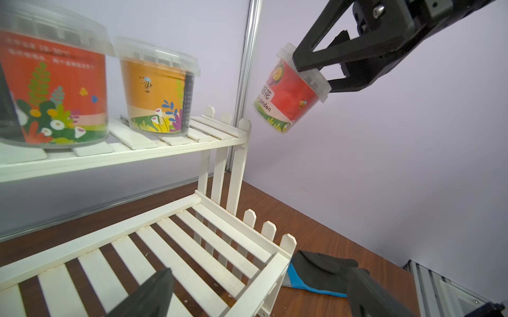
How far apart sideways are the gripper tips and the seed container at pixel (289, 90), and in what direction (centimetres)? Tell me briefly. -> Maybe 3.5 centimetres right.
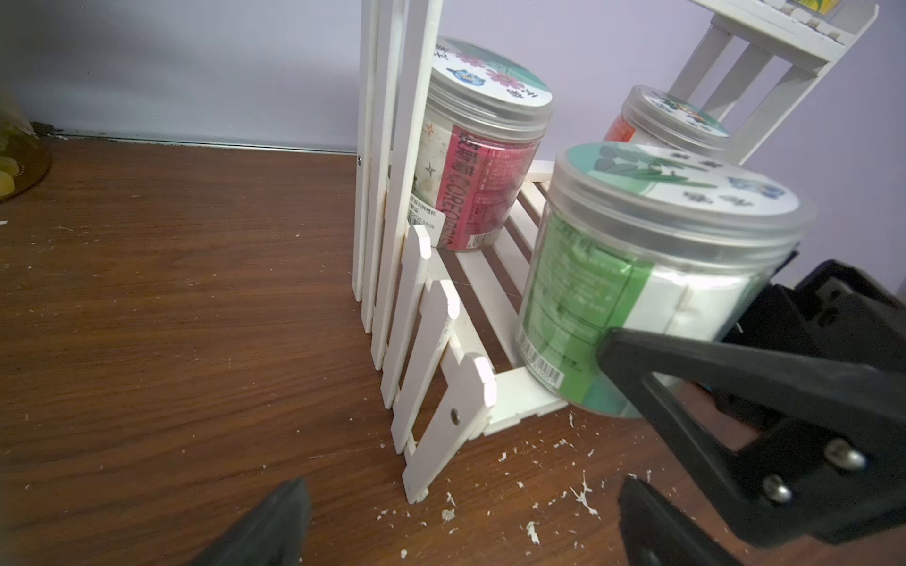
How far apart sideways are the gripper tips and the seed container at pixel (612, 274), and in what direction (centimetres)? Tell me briefly. -> Maybe 5.3 centimetres right.
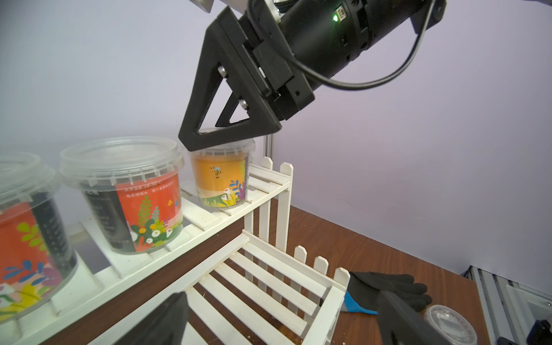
How far apart sideways are the gripper tips and the seed container at pixel (220, 181), and in what direction (centimetres)? Tell me briefly. -> Maybe 5.3 centimetres left.
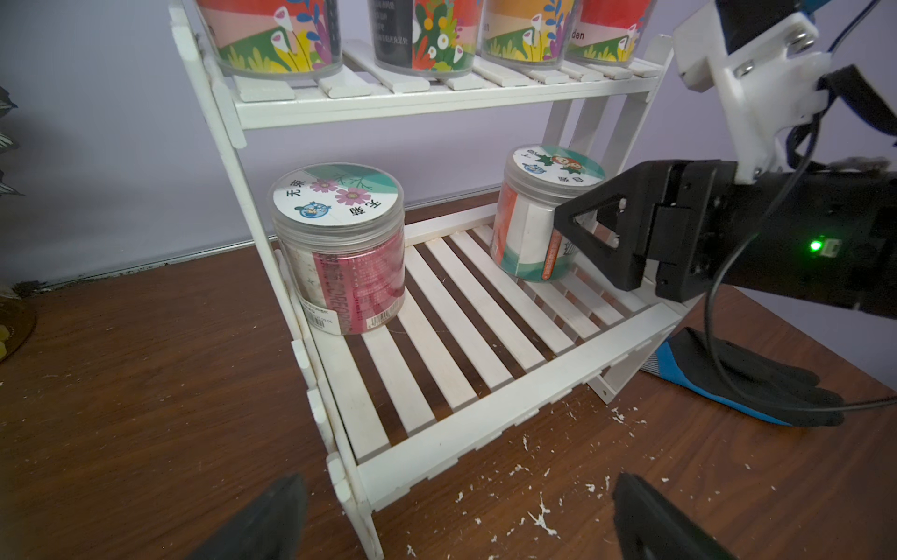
How far apart sideways are the gripper tips and the pink-flower jar at pixel (339, 242), and in what direction (centimetres)? Tell me briefly. -> Maybe 6.3 centimetres left.
